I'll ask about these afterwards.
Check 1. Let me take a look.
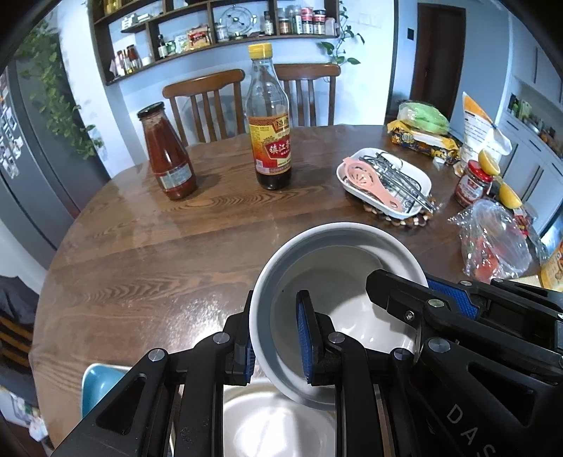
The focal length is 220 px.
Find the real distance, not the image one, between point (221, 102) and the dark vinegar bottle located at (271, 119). 0.968 m
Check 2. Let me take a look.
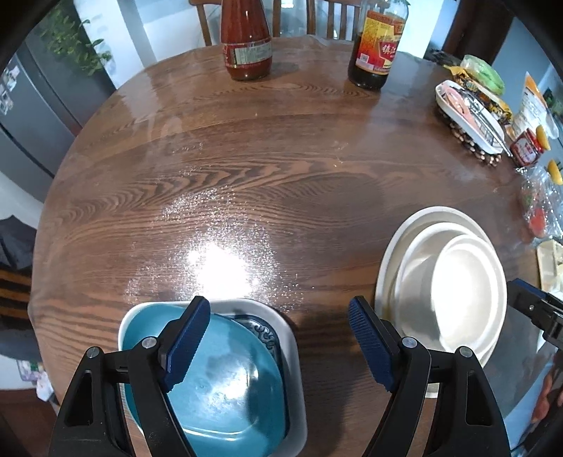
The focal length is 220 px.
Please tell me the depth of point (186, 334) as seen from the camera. 0.081 m
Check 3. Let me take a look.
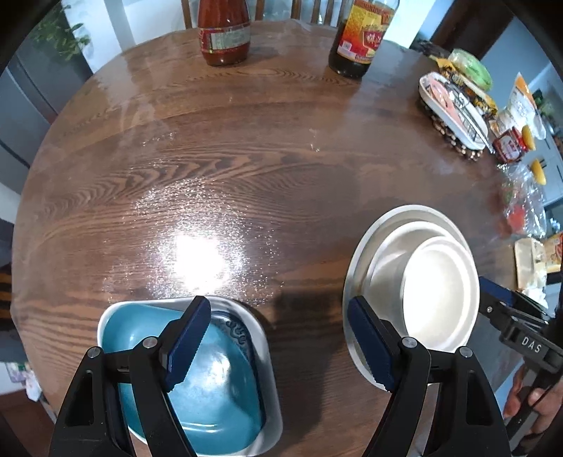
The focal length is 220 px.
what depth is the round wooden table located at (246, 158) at 0.195 m
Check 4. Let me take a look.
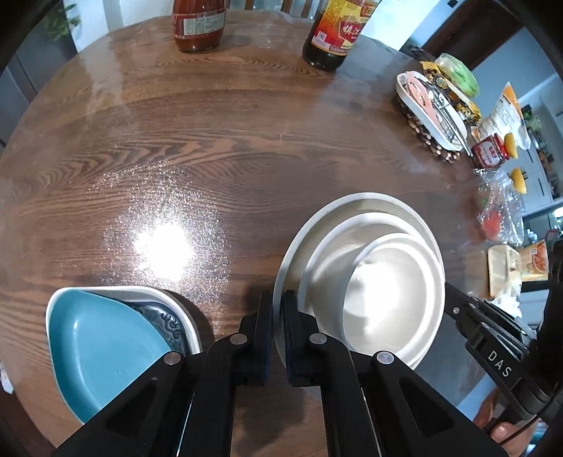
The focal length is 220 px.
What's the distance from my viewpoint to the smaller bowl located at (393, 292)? 0.133 m
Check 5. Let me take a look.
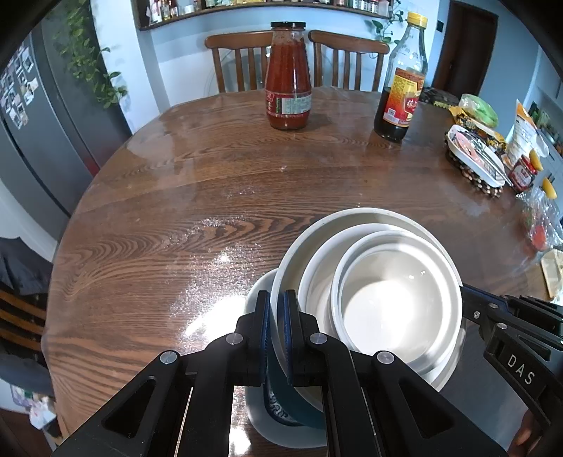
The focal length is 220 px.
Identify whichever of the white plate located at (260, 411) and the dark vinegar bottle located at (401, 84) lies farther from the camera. the dark vinegar bottle
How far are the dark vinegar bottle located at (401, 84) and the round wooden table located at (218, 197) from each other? 0.311 m
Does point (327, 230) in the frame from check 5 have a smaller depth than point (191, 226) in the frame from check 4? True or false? true
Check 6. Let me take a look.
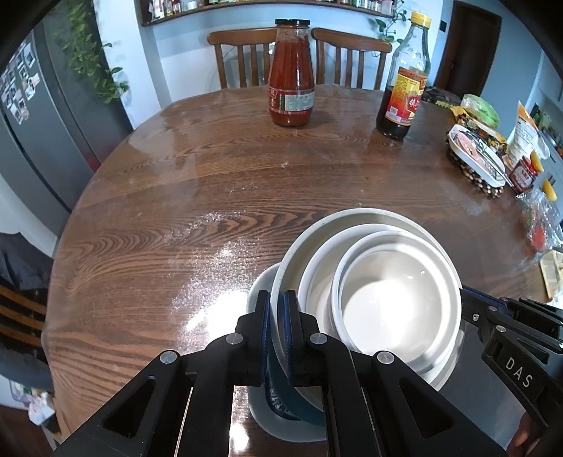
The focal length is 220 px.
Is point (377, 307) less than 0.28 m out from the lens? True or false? true
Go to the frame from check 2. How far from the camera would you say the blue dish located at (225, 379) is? 0.129 m
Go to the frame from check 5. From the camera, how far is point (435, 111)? 0.433 m
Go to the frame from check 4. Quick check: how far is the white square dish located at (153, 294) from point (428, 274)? 0.182 m
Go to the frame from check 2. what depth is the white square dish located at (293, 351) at 0.132 m
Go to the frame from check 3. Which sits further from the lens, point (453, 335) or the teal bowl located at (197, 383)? the teal bowl located at (197, 383)
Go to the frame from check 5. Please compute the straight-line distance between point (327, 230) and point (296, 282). 0.039 m
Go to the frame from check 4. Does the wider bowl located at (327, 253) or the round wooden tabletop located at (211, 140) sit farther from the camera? the round wooden tabletop
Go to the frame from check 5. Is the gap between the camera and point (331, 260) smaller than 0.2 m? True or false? true
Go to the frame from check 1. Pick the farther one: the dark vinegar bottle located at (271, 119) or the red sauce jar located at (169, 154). the red sauce jar
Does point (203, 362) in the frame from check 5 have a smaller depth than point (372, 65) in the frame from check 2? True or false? true
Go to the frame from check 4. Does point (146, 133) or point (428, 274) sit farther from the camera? point (146, 133)
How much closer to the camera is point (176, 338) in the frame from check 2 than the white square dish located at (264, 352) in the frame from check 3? 0.060 m
